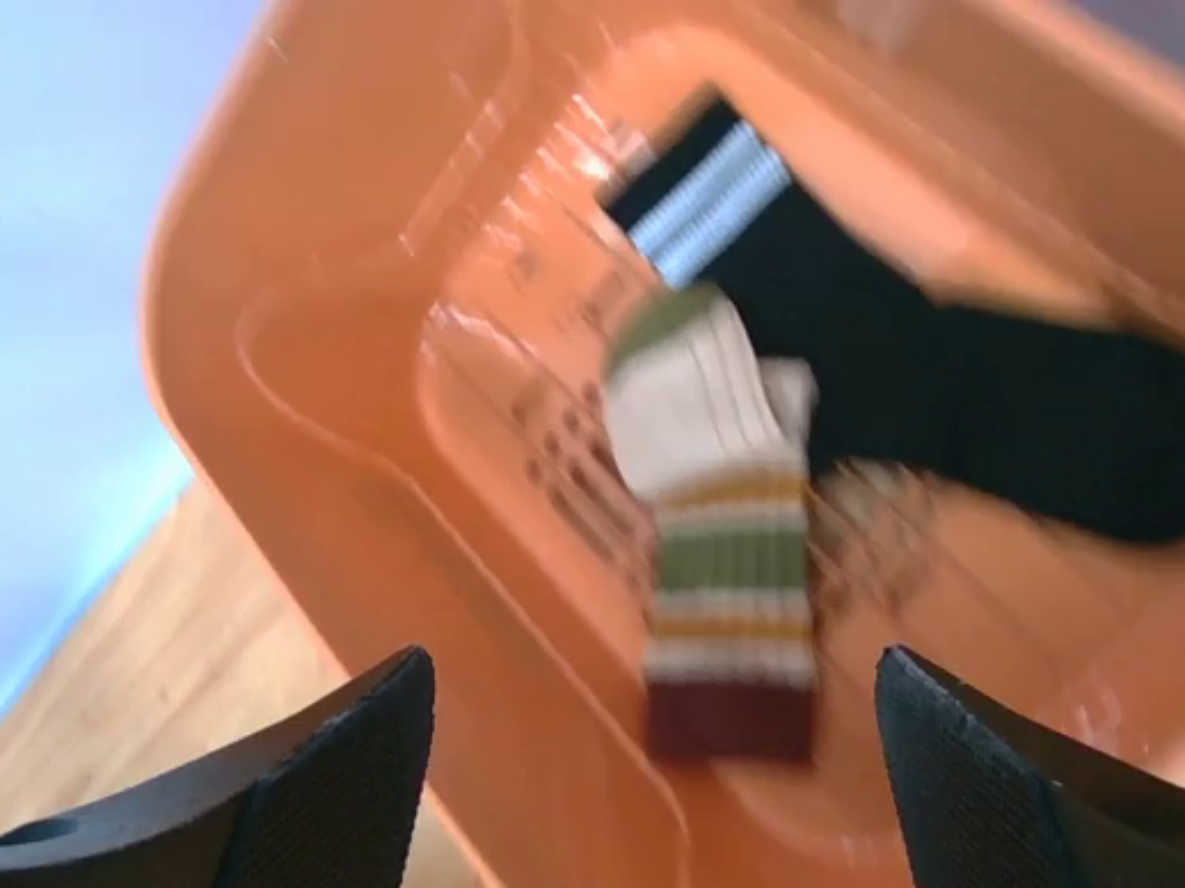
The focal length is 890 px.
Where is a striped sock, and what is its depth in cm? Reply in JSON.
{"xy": [705, 422], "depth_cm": 36.7}
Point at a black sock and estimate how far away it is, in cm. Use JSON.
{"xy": [1108, 433], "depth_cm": 30.3}
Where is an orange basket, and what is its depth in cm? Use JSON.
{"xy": [390, 275], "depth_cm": 42.4}
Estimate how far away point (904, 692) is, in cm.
12.9
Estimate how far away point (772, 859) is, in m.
0.349
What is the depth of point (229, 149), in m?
0.330
